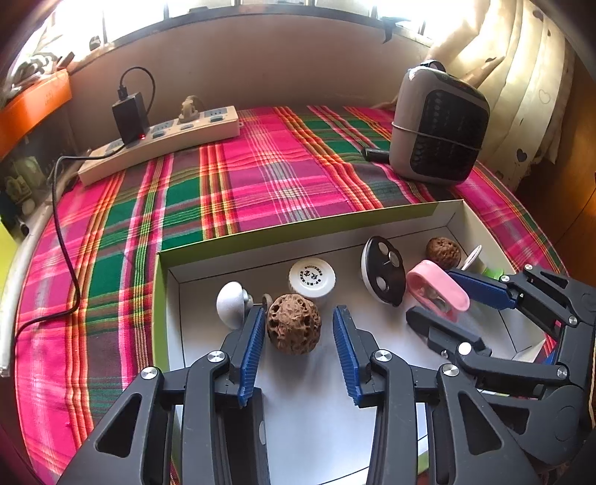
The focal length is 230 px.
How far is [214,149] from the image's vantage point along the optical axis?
0.251 metres

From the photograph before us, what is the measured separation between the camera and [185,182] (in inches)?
8.27

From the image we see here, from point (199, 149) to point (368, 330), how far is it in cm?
27.3

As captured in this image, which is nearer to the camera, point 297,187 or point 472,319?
point 472,319

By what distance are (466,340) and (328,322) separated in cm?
8.2

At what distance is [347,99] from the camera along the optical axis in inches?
16.25

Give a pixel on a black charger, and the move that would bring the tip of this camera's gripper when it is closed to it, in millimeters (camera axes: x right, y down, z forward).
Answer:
(130, 117), offset (-222, -215, 72)

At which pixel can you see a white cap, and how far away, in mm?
(312,277), 130 mm

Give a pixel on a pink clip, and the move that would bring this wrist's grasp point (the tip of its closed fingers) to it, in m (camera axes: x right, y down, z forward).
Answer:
(436,289), offset (0.087, -0.012, -0.006)

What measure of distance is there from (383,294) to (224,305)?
3.51 inches

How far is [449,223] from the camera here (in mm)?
185

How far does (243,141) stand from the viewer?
0.267 meters

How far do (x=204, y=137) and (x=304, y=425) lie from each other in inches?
12.47

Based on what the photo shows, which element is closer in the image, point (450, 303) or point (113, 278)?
point (450, 303)

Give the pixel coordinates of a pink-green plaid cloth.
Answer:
(242, 179)

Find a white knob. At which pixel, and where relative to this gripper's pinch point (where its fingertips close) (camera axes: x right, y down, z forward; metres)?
(231, 304), offset (-0.034, -0.009, -0.017)

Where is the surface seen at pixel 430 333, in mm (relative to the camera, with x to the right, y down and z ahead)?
(75, 45, 109)

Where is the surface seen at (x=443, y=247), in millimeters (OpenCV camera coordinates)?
(107, -5, 146)

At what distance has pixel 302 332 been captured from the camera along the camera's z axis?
4.16 inches

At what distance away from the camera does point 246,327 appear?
98 millimetres

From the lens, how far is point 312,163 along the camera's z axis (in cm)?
23.9

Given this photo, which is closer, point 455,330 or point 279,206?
point 455,330

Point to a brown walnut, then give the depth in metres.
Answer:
(294, 323), 0.105 metres
